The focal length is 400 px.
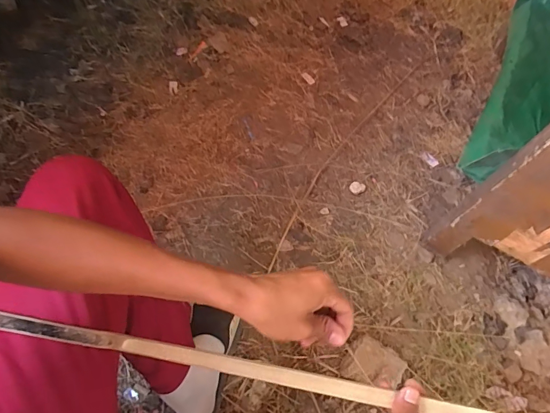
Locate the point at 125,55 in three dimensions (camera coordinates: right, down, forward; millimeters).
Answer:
(-421, -425, 1134)

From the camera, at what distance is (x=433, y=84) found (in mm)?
1125

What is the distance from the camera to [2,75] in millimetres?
1029

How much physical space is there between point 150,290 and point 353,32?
109.7 centimetres

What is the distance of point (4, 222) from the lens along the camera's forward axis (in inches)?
14.15

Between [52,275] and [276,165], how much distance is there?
2.251ft

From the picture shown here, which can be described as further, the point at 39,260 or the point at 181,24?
the point at 181,24

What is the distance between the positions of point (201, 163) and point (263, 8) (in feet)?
1.96

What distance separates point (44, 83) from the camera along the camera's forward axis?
3.532 ft

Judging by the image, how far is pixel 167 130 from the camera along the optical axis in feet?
3.41

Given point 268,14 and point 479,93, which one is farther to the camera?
point 268,14

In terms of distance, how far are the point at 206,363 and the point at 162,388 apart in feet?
0.91

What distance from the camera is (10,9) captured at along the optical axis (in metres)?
1.14

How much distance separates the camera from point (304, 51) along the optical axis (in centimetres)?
118.6

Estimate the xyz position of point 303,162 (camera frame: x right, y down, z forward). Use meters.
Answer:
(0.072, -0.111, 1.002)

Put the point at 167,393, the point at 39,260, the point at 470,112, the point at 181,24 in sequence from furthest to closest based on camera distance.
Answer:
the point at 181,24, the point at 470,112, the point at 167,393, the point at 39,260

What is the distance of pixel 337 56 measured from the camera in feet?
3.83

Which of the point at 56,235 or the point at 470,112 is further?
the point at 470,112

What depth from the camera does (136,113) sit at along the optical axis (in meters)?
1.07

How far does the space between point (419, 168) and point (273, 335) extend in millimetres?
761

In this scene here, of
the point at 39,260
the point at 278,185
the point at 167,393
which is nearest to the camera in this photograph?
the point at 39,260

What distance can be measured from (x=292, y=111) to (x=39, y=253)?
82.8 cm

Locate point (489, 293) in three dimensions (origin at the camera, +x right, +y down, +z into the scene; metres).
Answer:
(0.467, 0.190, 0.860)
